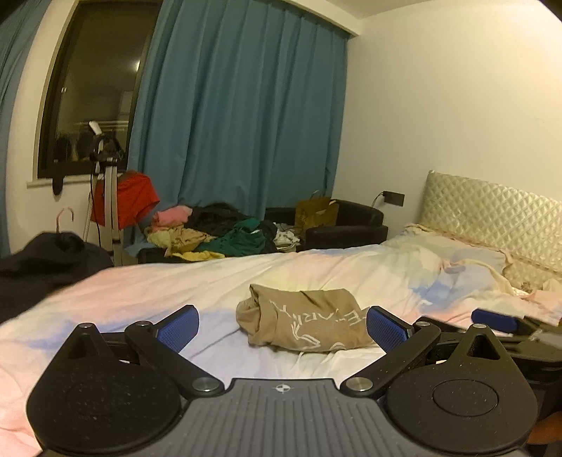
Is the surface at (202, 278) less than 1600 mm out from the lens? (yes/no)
Yes.
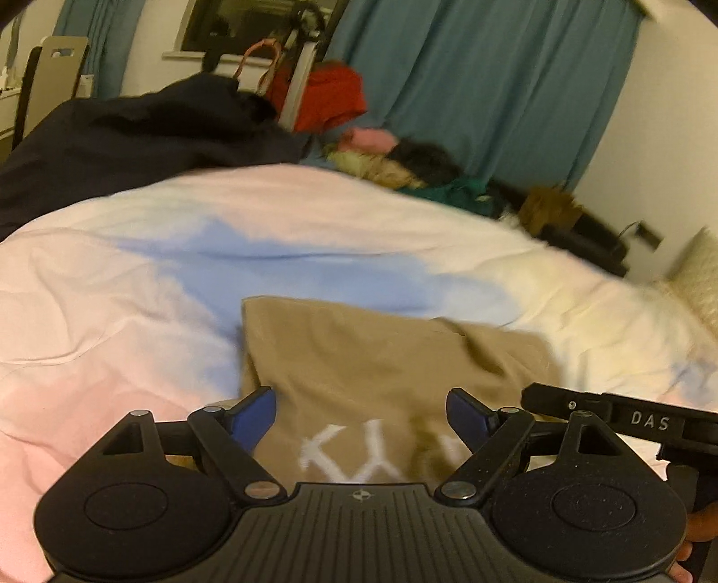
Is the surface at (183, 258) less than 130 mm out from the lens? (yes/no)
No.
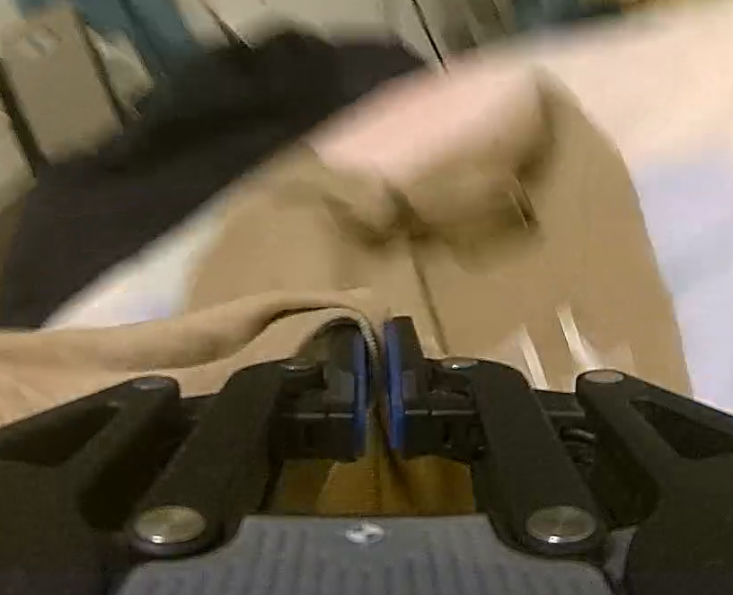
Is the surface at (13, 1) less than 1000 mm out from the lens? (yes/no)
No.
